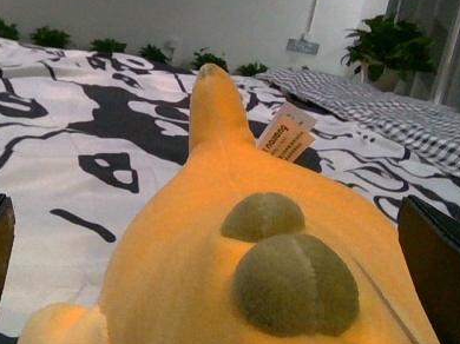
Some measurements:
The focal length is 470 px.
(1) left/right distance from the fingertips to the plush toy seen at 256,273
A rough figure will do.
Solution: 1 cm to the right
